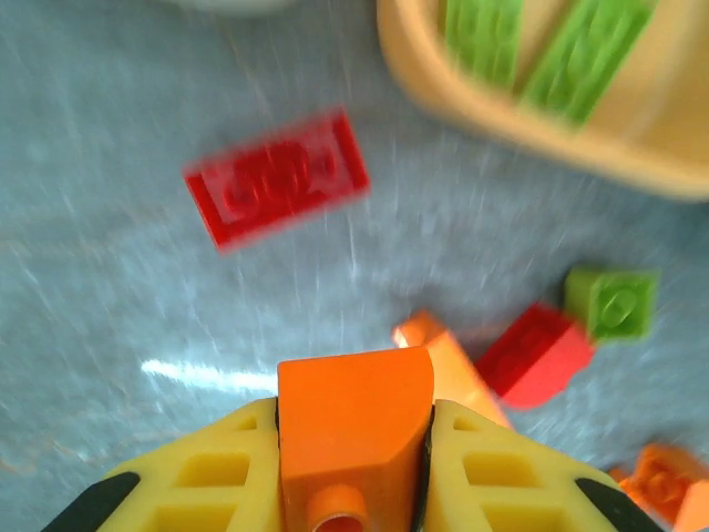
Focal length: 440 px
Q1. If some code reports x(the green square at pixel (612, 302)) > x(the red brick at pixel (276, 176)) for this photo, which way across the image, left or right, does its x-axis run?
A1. right

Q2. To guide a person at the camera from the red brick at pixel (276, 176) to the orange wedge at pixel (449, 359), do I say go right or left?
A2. right

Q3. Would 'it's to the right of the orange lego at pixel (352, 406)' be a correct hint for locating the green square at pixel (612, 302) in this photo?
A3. yes

